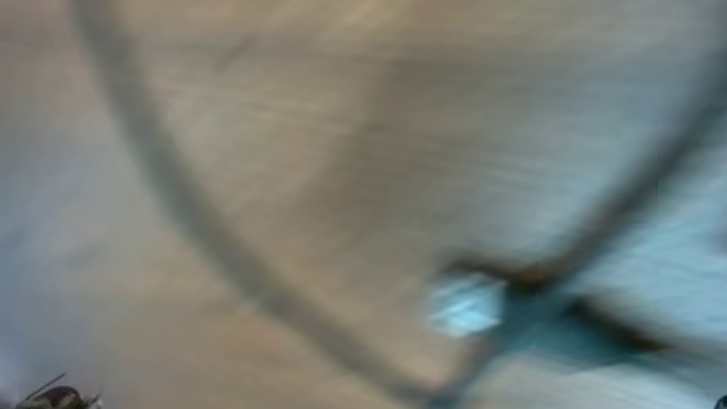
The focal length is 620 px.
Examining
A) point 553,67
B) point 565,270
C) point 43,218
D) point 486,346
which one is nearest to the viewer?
point 553,67

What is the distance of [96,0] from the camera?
167 millimetres

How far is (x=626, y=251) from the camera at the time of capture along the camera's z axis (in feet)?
0.388

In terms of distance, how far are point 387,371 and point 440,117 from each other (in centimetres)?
9.0

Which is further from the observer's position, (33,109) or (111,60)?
(33,109)

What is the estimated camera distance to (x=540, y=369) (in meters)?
0.148

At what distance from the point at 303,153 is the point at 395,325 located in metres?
0.054

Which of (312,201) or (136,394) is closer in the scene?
(312,201)

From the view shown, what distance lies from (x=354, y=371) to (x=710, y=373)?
10.4cm

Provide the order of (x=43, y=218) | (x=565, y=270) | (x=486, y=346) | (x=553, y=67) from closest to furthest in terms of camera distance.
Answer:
(x=553, y=67) → (x=565, y=270) → (x=486, y=346) → (x=43, y=218)

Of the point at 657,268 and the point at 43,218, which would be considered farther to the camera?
the point at 43,218

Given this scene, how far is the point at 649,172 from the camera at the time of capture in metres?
0.107

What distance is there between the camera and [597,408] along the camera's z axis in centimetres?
14.5

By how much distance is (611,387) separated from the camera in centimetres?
13.9

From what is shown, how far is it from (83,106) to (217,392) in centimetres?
12.7

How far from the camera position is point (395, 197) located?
0.145m

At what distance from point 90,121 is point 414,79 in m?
0.121

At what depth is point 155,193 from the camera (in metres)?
0.202

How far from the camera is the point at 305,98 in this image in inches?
5.67

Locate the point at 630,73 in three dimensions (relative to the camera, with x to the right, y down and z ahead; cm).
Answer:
(4.5, -2.2, 10.0)

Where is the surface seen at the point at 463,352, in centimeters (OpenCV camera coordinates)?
(2.6, 3.9, 16.0)

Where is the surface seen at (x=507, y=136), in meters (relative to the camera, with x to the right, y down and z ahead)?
(0.028, -0.013, 0.120)

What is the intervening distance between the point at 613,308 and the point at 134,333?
210 mm
